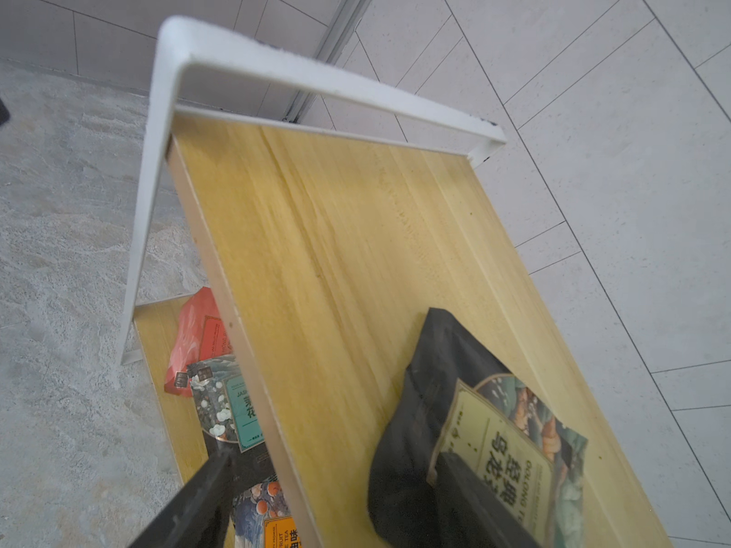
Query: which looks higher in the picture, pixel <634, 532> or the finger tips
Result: the finger tips
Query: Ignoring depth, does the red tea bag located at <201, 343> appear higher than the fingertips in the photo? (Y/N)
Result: Y
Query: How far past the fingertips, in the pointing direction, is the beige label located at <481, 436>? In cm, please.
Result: 0.8
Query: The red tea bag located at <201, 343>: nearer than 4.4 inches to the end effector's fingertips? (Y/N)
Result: N
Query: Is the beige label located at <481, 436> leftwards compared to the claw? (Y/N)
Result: N
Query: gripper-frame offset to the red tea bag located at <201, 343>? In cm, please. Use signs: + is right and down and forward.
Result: -10.2, 5.2, 13.1
